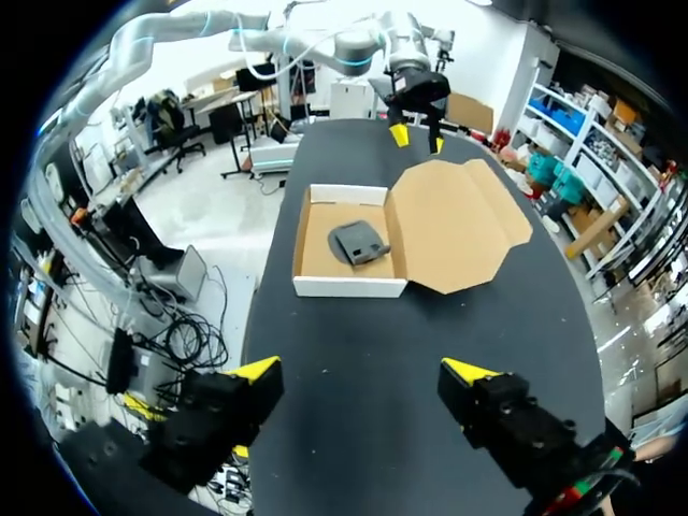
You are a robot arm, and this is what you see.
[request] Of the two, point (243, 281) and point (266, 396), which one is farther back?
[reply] Point (243, 281).
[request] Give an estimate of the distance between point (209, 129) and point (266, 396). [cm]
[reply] 400.3 cm.
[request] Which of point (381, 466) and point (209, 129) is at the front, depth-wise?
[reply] Point (381, 466).
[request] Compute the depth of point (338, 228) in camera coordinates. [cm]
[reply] 37.4 cm.
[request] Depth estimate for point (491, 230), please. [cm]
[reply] 26.2 cm.
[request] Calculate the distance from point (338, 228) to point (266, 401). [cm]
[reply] 31.9 cm.
